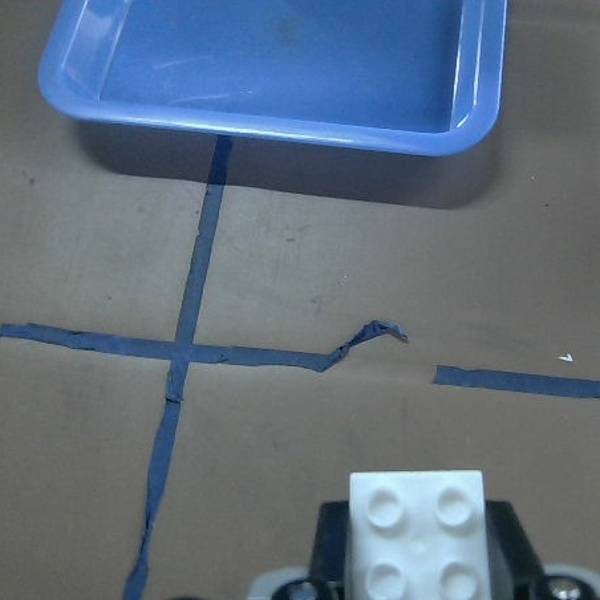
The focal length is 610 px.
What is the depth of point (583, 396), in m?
0.315
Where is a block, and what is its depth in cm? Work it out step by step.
Location: (418, 554)
Edge pixels: (349, 544), (486, 544)
Span in pixels = 486 − 349 = 137 px
Real span ≈ 3.1 cm
Depth = focal length × real span ÷ span in pixels = 610 × 3.1 ÷ 137 = 13.8 cm
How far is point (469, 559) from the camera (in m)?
0.136
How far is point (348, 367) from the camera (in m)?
0.323
